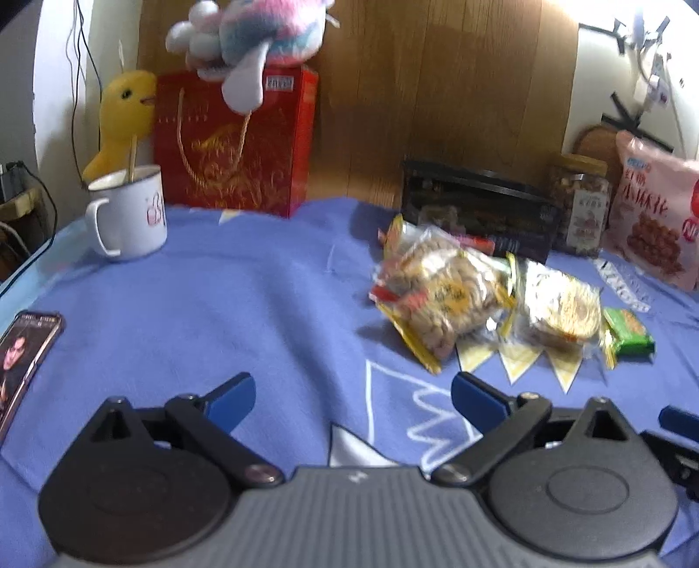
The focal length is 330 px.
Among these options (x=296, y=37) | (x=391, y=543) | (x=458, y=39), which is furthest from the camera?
(x=458, y=39)

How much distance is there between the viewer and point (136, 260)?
0.278 metres

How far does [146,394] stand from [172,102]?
35.9 cm

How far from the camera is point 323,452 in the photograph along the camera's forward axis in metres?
0.151

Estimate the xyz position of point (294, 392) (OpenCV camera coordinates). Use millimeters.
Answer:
(-36, 53, 181)

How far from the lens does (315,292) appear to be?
0.260 meters

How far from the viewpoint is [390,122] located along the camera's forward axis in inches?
17.07

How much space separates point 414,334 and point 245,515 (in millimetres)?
183

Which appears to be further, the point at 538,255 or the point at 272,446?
the point at 538,255

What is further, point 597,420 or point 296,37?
point 296,37

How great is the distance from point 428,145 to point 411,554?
509 mm

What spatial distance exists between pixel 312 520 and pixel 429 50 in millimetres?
519

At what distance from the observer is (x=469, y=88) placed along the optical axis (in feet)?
1.280

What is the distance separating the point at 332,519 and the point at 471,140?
20.46 inches

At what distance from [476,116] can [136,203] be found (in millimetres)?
468

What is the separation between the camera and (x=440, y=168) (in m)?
0.422

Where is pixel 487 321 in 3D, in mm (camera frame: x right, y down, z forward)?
(96, 16, 226)

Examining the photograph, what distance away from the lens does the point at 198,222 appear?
13.83 inches

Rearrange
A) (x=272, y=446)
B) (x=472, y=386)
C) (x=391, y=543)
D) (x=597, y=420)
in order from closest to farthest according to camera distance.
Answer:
(x=391, y=543)
(x=597, y=420)
(x=472, y=386)
(x=272, y=446)

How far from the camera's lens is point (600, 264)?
38.6 centimetres

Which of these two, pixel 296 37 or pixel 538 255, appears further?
pixel 538 255

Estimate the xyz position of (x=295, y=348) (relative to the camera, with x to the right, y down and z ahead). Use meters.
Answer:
(-0.041, 0.031, 0.209)

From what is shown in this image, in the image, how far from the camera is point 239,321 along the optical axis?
22.4 cm
